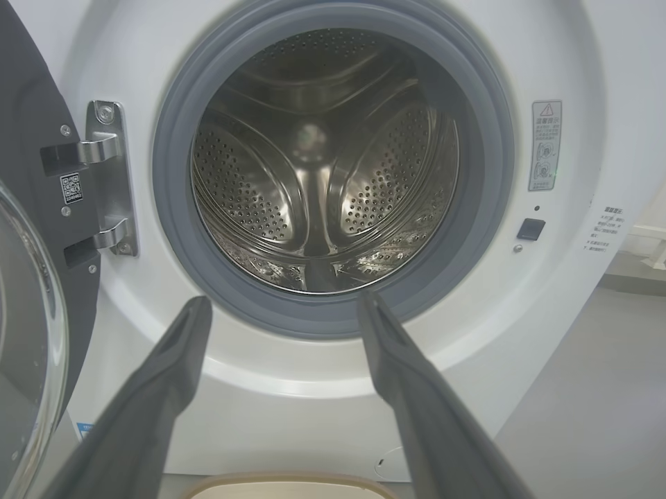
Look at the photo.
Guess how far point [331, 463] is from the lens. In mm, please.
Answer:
Point [331, 463] appears at a camera distance of 494 millimetres.
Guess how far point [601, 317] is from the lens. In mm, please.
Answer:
Point [601, 317] appears at a camera distance of 1225 millimetres.
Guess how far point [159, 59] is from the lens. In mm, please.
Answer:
Point [159, 59] appears at a camera distance of 258 millimetres.
